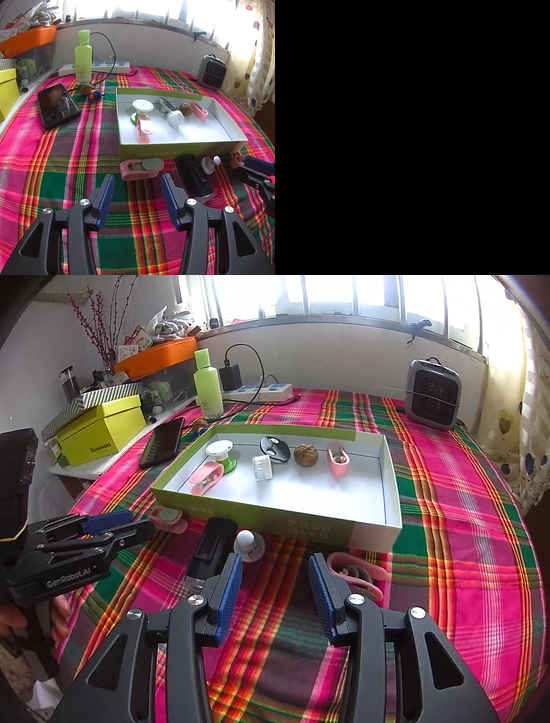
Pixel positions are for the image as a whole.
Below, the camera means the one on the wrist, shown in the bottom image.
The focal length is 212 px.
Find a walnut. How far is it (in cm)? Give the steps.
Pixel: (305, 454)
Endpoints: (293, 454), (318, 457)
Apparent size = √((318 - 293)² + (457 - 454)²) = 25 px
True size ≈ 2.8 cm
Distance = focal length × true size / apparent size = 212 × 2.8 / 25 = 23.7 cm
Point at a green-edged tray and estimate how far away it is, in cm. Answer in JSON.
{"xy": [390, 482], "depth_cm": 18.5}
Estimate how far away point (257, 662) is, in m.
0.114
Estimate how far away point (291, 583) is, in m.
0.154
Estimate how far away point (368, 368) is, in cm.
46.3
